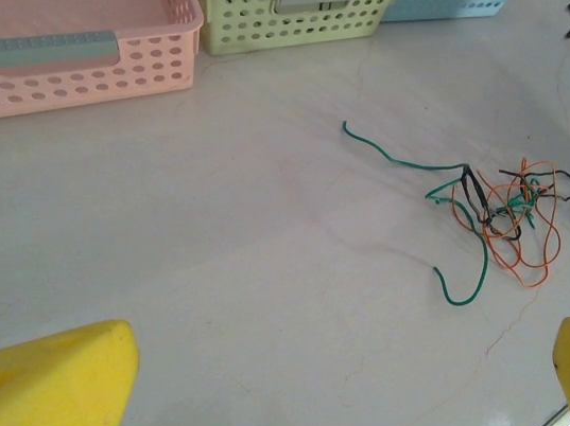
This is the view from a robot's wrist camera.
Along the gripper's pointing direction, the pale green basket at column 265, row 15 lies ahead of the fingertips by 0.338 m.
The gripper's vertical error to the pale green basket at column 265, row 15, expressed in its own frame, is 0.047 m up.
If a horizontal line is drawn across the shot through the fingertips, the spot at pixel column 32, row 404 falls below it.
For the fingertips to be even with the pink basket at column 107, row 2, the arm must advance 0.364 m.
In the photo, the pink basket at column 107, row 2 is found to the left of the gripper.
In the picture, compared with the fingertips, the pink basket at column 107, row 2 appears higher.
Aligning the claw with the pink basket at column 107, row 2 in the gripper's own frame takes 0.226 m left and 0.058 m up.
